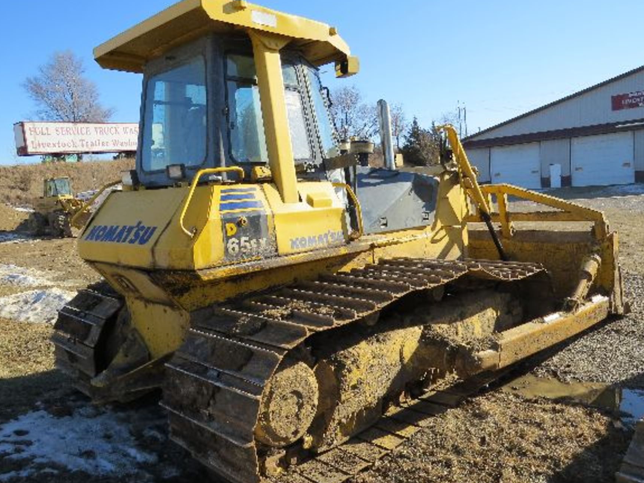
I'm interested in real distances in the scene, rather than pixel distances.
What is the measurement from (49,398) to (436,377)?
3.41 meters

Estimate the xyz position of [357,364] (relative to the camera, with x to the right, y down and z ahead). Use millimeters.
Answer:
(228, 794, 3831)

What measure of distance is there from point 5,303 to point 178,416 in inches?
289

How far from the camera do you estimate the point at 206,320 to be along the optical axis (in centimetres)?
373

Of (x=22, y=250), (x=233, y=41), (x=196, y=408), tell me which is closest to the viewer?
(x=196, y=408)

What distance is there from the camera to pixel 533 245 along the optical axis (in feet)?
21.1

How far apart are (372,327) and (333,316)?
823 millimetres

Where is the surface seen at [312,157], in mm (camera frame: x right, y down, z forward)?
(-67, -611, 4334)

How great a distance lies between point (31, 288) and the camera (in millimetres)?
11186

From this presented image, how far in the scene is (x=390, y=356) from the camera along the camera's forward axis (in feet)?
13.5

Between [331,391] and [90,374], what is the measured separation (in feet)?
6.86

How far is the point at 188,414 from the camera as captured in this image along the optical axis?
339cm

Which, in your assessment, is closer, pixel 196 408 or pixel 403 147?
pixel 196 408

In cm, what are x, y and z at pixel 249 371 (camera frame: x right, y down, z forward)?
(-38, 69, 313)

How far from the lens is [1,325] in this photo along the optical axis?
26.2 feet

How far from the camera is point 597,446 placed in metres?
3.89

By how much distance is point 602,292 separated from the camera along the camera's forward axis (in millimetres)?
5936

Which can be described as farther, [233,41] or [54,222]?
[54,222]

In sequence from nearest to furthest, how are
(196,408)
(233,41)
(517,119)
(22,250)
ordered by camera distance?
(196,408)
(233,41)
(22,250)
(517,119)

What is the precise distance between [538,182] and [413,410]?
32452 millimetres

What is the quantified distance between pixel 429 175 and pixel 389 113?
773 millimetres

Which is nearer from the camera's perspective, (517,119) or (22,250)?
(22,250)

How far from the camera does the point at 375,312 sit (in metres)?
4.03
